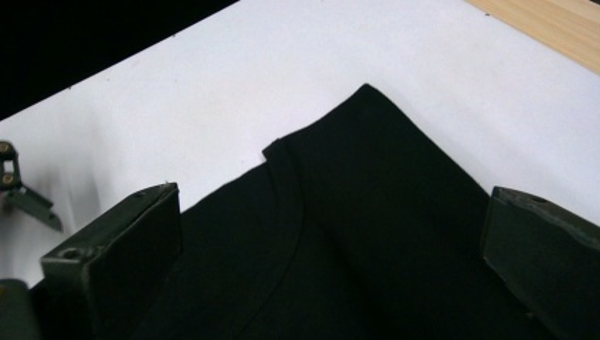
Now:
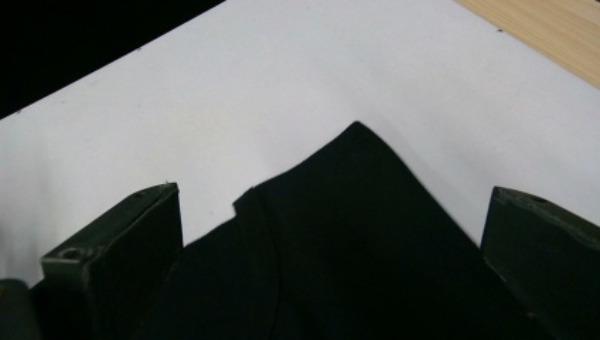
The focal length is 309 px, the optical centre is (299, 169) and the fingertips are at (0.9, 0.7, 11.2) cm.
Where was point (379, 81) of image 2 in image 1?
[385, 54]
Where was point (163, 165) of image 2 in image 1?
[199, 124]
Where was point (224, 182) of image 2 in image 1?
[253, 135]
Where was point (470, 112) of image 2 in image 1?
[461, 78]
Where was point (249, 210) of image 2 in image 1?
[277, 157]
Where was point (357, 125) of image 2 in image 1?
[367, 86]
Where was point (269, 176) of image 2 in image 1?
[293, 129]
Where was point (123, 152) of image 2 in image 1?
[164, 116]
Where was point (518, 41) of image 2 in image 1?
[502, 23]
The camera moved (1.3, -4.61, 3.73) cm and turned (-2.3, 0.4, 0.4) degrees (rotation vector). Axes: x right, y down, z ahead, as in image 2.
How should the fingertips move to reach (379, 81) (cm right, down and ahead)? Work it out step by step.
Match in image 1: (385, 54)
Lens distortion: small
Without the rotation = (385, 54) rotated by (2.3, -0.4, -0.4) degrees = (383, 39)
Shift in y = 39 - 81 = -42 px
Pixels from centre = 39 - 169 = -130 px
Depth = (focal length * move down - pixels from centre * move ahead) / shift = (309 * (-4.61) - (-130) * 3.73) / (-42) = (-1424.49 - (-484.9)) / (-42) = -939.59 / (-42) = 22.4 cm
Right of the camera = (x - centre x) * depth / focal length = (379 - 299) * 22.4 / 309 = 5.8 cm
Down from the camera = (y - centre y) * depth / focal length = (81 - 169) * 22.4 / 309 = -6.4 cm
Offset = (right, down, depth) - fingertips = (5.8, -6.4, 22.4) - (0.9, 0.7, 11.2) = (4.9, -7.1, 11.2) cm
Between the fingers? no
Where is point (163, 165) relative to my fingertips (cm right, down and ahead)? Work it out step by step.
Match in image 1: (199, 124)
Lens distortion: small
Without the rotation = (199, 124) rotated by (2.3, -0.4, -0.4) degrees = (196, 112)
Shift in y = 112 - 165 = -53 px
Pixels from centre = 112 - 169 = -57 px
Depth = (focal length * move down - pixels from centre * move ahead) / shift = (309 * (-4.61) - (-57) * 3.73) / (-53) = (-1424.49 - (-212.61)) / (-53) = -1211.88 / (-53) = 22.9 cm
Right of the camera = (x - centre x) * depth / focal length = (163 - 299) * 22.9 / 309 = -10.1 cm
Down from the camera = (y - centre y) * depth / focal length = (165 - 169) * 22.9 / 309 = -0.3 cm
Offset = (right, down, depth) - fingertips = (-10.1, -0.3, 22.9) - (0.9, 0.7, 11.2) = (-11.0, -1.0, 11.7) cm
Between the fingers? no
